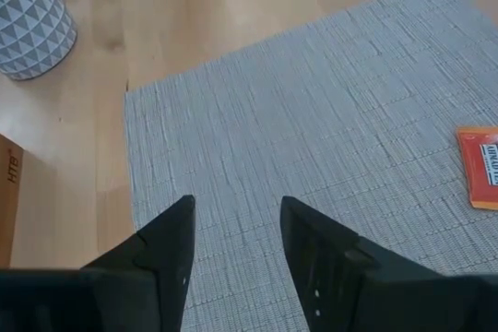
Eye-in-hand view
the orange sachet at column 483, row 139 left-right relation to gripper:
right
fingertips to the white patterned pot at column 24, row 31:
left: 235 mm, up: 82 mm, forward: 291 mm
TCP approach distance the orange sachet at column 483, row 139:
116 mm
